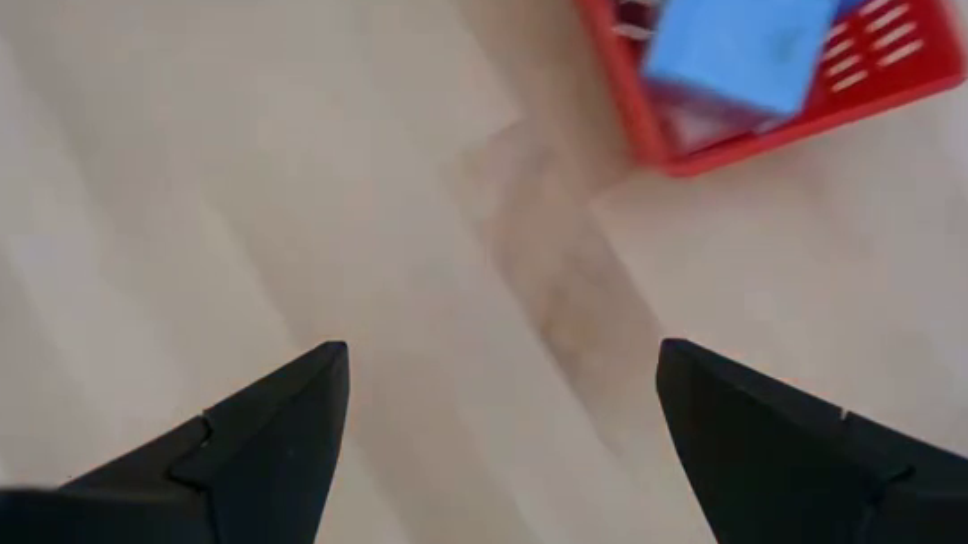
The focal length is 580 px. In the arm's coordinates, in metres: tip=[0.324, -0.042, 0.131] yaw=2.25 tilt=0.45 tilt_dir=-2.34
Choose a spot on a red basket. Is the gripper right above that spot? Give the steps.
Red basket: at (893, 63)
Going straight down, the gripper lands at: (500, 340)
Error right in the image ≈ 0.149 m
Error up in the image ≈ 0.105 m
Image right, in the arm's axes = (cos(yaw), sin(yaw)) = (cos(2.25), sin(2.25)) = (-0.628, 0.778)
Image up, in the arm's axes = (-sin(yaw), cos(yaw)) = (-0.778, -0.628)
Move = error right · image right + error up · image up = 0.149 · (-0.628, 0.778) + 0.105 · (-0.778, -0.628) = (-0.175, 0.050) m
Target = tip + move = (0.324, -0.042) + (-0.175, 0.050) = (0.149, 0.008) m
Distance to move = √((-0.175)² + 0.050²) = 0.182 m
Lined up (within 0.02 m)? 0.182 ≥ 0.02, so no
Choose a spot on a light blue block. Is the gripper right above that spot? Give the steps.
Light blue block: at (747, 22)
Going straight down, the gripper lands at: (500, 340)
Error right in the image ≈ 0.086 m
Error up in the image ≈ 0.111 m
Image right, in the arm's axes = (cos(yaw), sin(yaw)) = (cos(2.25), sin(2.25)) = (-0.628, 0.778)
Image up, in the arm's axes = (-sin(yaw), cos(yaw)) = (-0.778, -0.628)
Move = error right · image right + error up · image up = 0.086 · (-0.628, 0.778) + 0.111 · (-0.778, -0.628) = (-0.140, -0.003) m
Target = tip + move = (0.324, -0.042) + (-0.140, -0.003) = (0.184, -0.045) m
Distance to move = √((-0.140)² + (-0.003)²) = 0.140 m
Lined up (within 0.02 m)? 0.140 ≥ 0.02, so no
